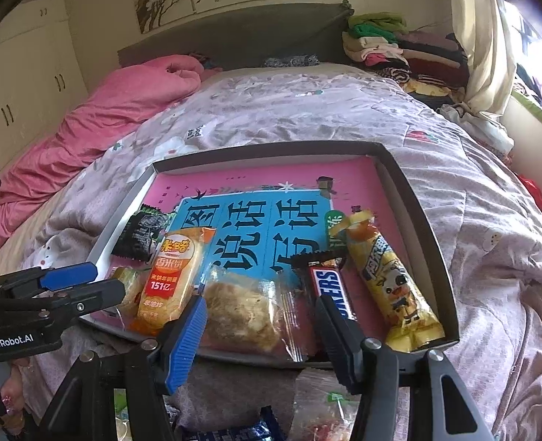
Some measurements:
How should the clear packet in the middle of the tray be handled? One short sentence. Grip it gently so the thin wrapper doesn't tear and the contents aren't crushed.
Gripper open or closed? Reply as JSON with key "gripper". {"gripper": "open"}
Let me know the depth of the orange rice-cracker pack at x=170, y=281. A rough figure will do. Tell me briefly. Depth: 147 mm.
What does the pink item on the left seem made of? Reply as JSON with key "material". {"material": "fabric"}
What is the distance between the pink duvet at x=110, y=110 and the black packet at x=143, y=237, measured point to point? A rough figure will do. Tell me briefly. Straight line: 610 mm.
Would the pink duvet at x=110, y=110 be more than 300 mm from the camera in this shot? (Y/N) Y
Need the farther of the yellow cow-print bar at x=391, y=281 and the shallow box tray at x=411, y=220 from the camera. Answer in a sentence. The shallow box tray is the farther one.
